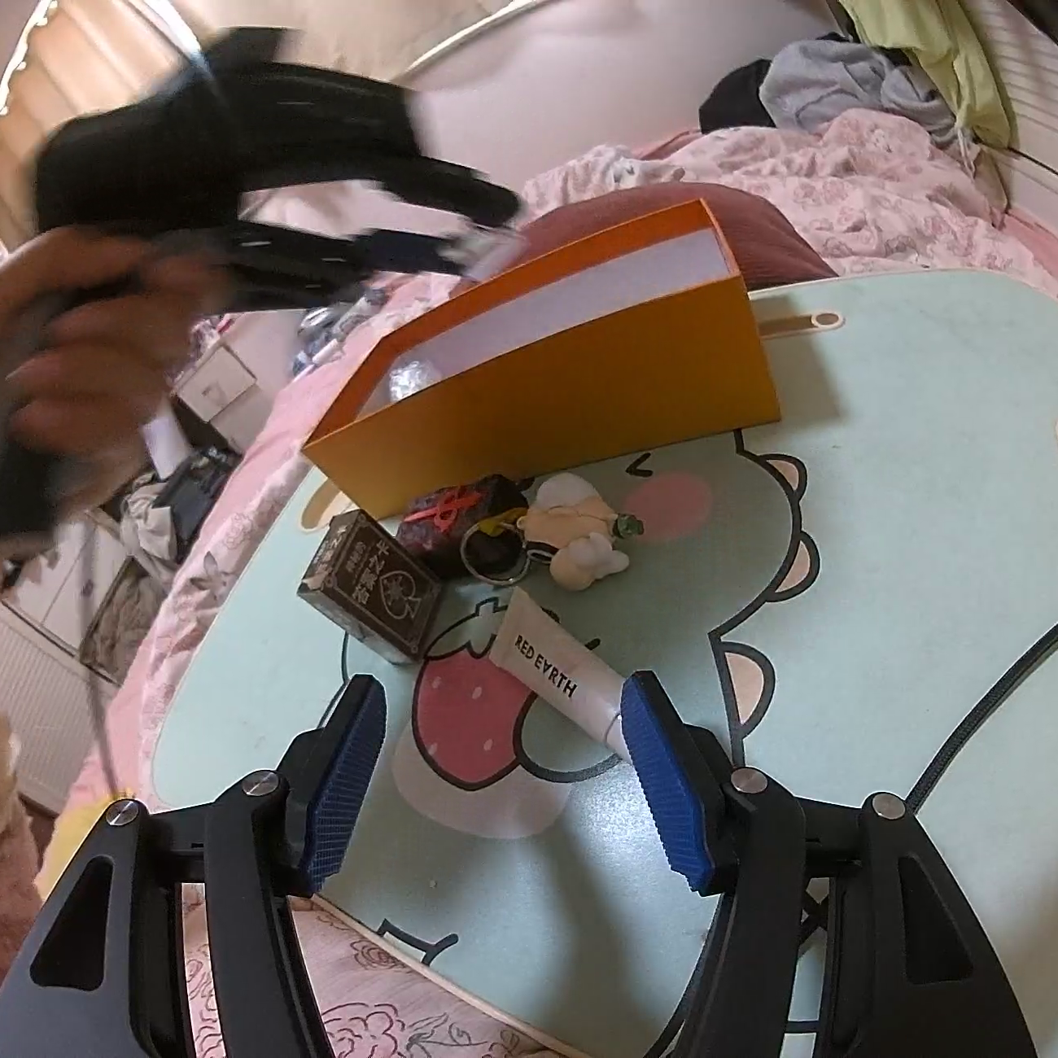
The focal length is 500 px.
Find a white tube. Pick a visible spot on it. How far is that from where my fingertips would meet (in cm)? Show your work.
Where the fingertips would meet: pixel (505, 692), depth ≈ 12.9 cm
White tube: pixel (557, 676), depth ≈ 15.1 cm
Forward = object depth - fingertip depth = 15.1 - 12.9 = 2.2 cm
Right of the fingertips ≈ 1.6 cm
Down from the fingertips ≈ 0.1 cm
Total distance = √(forward² + right² + down²) = √(2.2² + 1.6² + 0.1²) = 2.7 cm
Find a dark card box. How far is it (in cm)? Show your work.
Position in the image: (369, 591)
Edges: (346, 630), (404, 550)
Apparent span = √((404 - 346)² + (630 - 550)²) = 99 px
Physical span ≈ 4.1 cm
Depth = focal length · physical span / apparent span = 500 · 4.1 / 99 = 20.7 cm
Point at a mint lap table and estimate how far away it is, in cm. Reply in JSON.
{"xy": [911, 570], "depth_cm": 11.4}
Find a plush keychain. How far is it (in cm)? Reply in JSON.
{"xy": [577, 530], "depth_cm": 16.8}
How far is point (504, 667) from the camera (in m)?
0.169
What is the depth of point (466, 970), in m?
0.110
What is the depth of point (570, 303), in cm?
27.5
